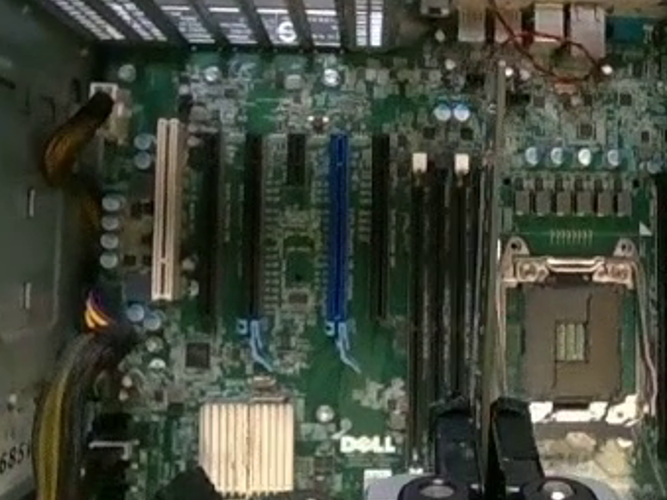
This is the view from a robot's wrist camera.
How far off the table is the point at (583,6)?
1.5 in
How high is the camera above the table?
15.1 in
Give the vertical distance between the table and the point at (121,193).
0.0 in
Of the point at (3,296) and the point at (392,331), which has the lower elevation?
The point at (392,331)
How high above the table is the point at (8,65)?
3.5 in
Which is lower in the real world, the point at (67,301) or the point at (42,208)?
The point at (67,301)
